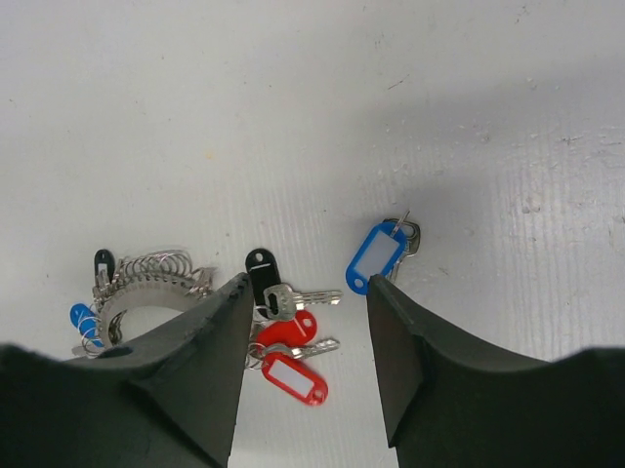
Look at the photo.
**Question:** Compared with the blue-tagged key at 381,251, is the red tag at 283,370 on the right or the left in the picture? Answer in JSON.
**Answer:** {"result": "left"}

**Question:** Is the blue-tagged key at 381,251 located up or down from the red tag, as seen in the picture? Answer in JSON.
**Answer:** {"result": "up"}

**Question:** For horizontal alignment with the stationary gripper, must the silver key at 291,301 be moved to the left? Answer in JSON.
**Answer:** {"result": false}

